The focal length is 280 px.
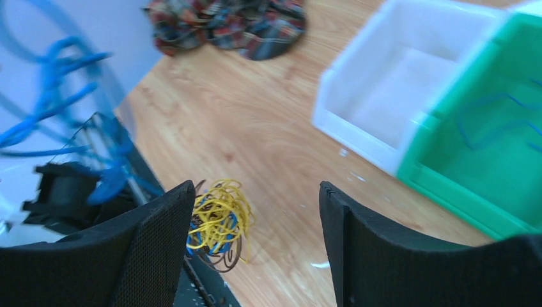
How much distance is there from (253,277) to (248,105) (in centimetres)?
25.9

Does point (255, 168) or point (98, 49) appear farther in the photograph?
point (98, 49)

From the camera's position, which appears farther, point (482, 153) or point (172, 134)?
point (172, 134)

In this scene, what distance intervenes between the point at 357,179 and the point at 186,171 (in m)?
0.271

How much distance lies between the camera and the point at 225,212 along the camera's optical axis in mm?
337

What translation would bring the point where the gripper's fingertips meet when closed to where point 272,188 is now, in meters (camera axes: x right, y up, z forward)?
(0.012, -0.031, 0.226)

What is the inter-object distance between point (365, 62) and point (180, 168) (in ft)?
1.073

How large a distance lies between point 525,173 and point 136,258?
1.126 ft

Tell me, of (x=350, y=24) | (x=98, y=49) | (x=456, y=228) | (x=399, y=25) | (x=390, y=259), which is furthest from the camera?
(x=98, y=49)

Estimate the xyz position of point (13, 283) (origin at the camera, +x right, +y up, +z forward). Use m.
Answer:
(-0.043, -0.022, 0.046)

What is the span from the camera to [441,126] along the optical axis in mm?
253

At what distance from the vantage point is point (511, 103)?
293mm

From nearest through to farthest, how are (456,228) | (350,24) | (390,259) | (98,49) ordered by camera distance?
(390,259), (456,228), (350,24), (98,49)

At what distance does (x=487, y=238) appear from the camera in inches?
10.21

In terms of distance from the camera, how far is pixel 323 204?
0.133m

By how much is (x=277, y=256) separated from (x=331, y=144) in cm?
15.8

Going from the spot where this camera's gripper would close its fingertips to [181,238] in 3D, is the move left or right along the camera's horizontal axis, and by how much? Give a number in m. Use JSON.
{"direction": "left", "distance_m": 0.033}

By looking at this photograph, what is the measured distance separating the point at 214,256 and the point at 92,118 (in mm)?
491

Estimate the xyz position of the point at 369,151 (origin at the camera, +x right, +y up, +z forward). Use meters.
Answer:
(0.111, 0.001, 0.303)

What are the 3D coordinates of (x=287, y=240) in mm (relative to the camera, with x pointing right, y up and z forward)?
(24, -110, 339)

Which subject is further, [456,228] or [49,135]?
[49,135]

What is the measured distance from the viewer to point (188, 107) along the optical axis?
20.26 inches

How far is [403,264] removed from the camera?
56 millimetres

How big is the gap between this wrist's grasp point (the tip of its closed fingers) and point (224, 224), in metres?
0.203

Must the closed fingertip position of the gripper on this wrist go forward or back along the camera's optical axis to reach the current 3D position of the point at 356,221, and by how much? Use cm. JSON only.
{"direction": "back", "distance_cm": 6.0}

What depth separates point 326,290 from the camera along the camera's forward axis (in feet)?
0.982

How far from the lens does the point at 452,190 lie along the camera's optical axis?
24.8cm
